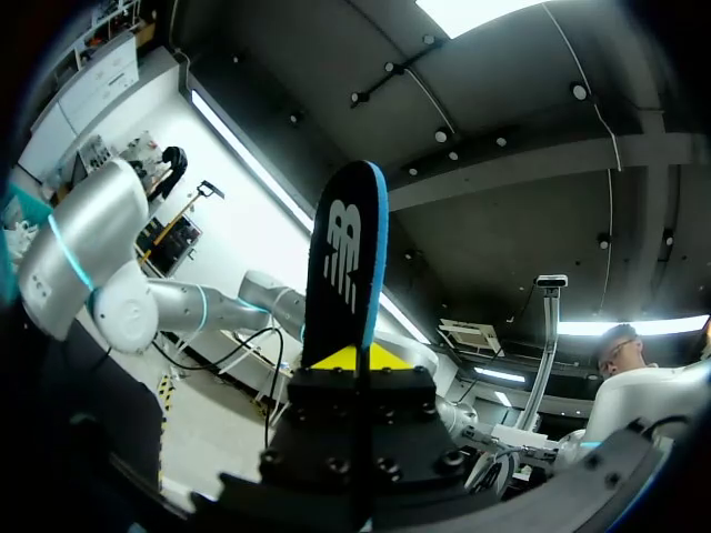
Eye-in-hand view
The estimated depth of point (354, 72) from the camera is 1.83 metres.
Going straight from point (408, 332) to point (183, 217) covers 4.35 metres.
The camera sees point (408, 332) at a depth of 4.54 metres.
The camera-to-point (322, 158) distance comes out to 3.16 metres.
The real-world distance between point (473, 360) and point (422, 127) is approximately 4.74 metres.
